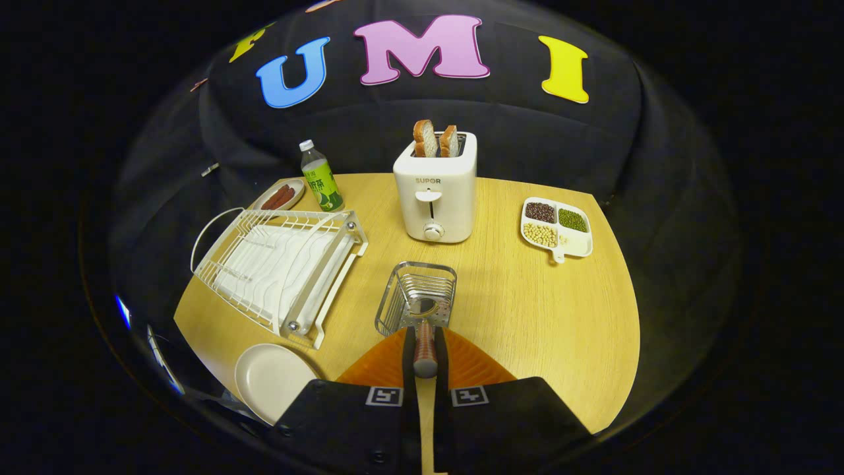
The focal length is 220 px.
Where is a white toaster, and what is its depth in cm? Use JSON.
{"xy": [435, 179], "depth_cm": 27.9}
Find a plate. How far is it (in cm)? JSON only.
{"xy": [273, 373], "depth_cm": 21.4}
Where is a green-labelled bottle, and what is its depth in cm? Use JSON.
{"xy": [318, 173], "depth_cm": 39.7}
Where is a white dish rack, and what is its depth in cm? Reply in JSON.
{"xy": [273, 266], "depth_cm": 36.6}
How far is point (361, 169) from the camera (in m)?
0.66
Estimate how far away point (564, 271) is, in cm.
31.3
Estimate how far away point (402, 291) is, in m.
0.26
